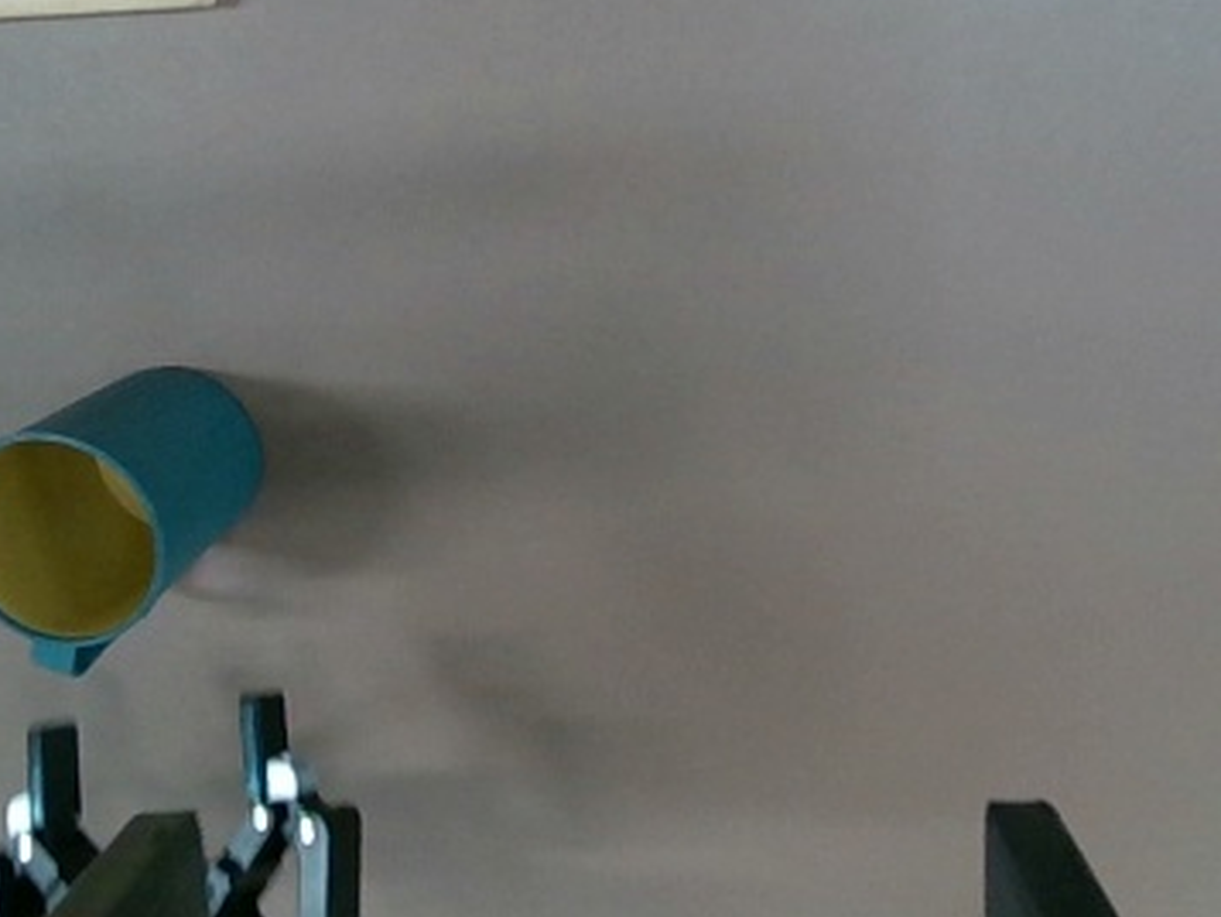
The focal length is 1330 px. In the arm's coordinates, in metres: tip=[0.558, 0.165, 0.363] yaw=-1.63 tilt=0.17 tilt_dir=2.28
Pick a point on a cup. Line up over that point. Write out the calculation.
Cup: at (80, 514)
Going straight down, the gripper lands at: (765, 282)
Gap right in the image ≈ -0.268 m
Gap up in the image ≈ -0.090 m
Image right, in the arm's axes = (cos(yaw), sin(yaw)) = (cos(-1.63), sin(-1.63)) = (-0.059, -0.998)
Image up, in the arm's axes = (-sin(yaw), cos(yaw)) = (0.998, -0.059)
Move = gap right × image right + gap up × image up = -0.268 × (-0.059, -0.998) + (-0.090) × (0.998, -0.059) = (-0.074, 0.273) m
Target = tip + move = (0.558, 0.165) + (-0.074, 0.273) = (0.484, 0.438) m
Distance to move = √((-0.074)² + 0.273²) = 0.283 m
Lined up to begin with (within 0.02 m)? 0.283 ≥ 0.02, so no
